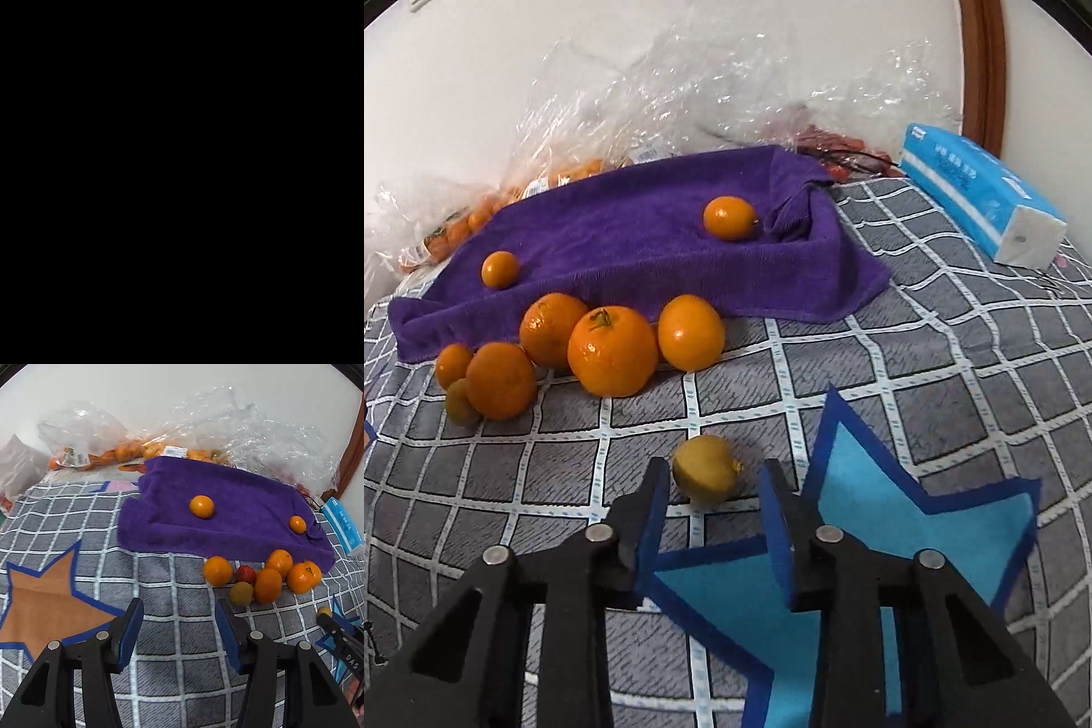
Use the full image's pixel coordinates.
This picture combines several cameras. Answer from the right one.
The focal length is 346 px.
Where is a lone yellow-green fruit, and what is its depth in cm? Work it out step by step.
Position in the image: (708, 468)
Endpoints: (688, 439), (723, 501)
Size in the image = sqrt((723 - 688)^2 + (501 - 439)^2) = 71 px
Actual size: about 2.5 cm
Distance = focal length * actual size / size in the image = 346 * 2.5 / 71 = 12.2 cm
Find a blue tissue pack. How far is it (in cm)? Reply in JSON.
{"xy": [982, 197], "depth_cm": 16.7}
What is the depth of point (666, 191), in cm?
30.2
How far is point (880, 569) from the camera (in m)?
0.07
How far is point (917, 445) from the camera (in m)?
0.12
